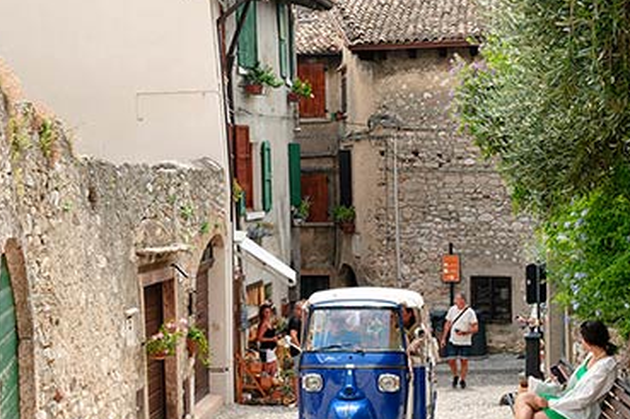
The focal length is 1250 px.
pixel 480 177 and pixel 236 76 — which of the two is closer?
pixel 236 76

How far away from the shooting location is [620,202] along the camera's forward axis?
1075 centimetres

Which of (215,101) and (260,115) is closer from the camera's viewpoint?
(215,101)

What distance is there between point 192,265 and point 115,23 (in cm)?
418

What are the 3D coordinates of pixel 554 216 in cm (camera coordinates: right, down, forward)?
(241, 7, 1257)

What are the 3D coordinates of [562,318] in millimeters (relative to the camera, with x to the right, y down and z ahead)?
(3517, 1552, 17735)

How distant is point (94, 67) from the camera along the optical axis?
19190 millimetres

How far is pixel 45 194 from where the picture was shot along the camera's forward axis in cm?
1123

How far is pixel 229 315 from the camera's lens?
66.1ft

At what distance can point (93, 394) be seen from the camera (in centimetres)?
1263

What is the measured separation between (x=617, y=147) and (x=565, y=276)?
7.46 ft

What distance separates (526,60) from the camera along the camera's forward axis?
9.52 metres

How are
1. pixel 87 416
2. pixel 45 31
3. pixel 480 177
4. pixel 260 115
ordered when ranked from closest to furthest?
pixel 87 416
pixel 45 31
pixel 260 115
pixel 480 177

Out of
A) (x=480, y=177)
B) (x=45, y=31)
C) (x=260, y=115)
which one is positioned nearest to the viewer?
(x=45, y=31)

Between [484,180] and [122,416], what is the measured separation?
17817mm

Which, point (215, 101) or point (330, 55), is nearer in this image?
point (215, 101)

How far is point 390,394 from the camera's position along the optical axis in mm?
12732

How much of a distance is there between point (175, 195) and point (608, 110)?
847cm

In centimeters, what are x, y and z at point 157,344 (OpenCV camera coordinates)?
(-193, 166, 1545)

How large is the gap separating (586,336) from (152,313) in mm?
7521

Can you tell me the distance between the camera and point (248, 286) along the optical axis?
900 inches

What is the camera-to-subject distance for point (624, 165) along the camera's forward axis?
10.5 metres

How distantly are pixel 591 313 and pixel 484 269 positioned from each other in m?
18.7
